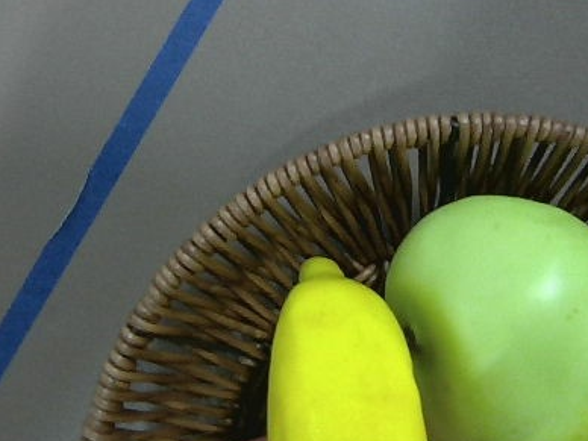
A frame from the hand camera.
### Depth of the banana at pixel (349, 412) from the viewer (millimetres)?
Roughly 143 millimetres.

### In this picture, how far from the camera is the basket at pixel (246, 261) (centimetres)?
Roughly 21.4 centimetres.

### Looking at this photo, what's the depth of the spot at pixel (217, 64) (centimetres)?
Roughly 23.7 centimetres.

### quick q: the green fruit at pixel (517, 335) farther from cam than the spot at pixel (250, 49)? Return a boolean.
False

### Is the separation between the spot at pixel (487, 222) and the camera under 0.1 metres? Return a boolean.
False

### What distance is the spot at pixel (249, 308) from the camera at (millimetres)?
Roughly 223 millimetres.

